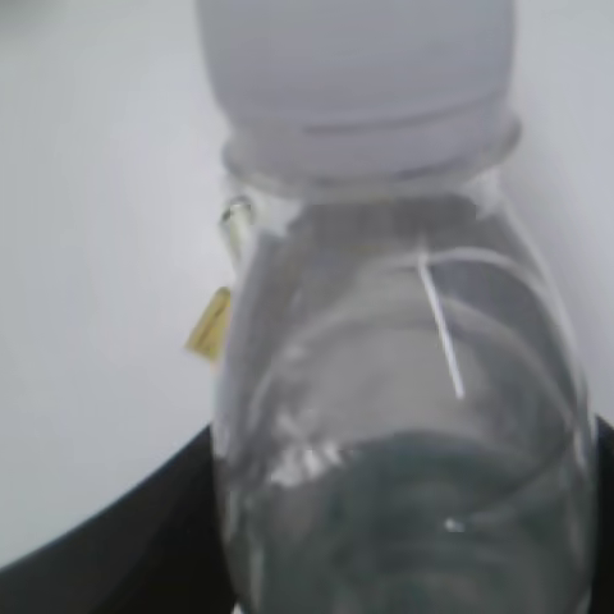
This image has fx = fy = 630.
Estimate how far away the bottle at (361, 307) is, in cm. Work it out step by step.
True size ~ 15.5 cm
Edges: (233, 312), (557, 301)
Size in the image = sqrt((557 - 233)**2 + (312 - 301)**2) = 324 px
Distance from the camera = focal length * true size / size in the image = 630 * 15.5 / 324 = 30.1 cm
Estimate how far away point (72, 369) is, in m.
0.292
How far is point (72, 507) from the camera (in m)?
0.302
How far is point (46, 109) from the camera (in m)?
0.274
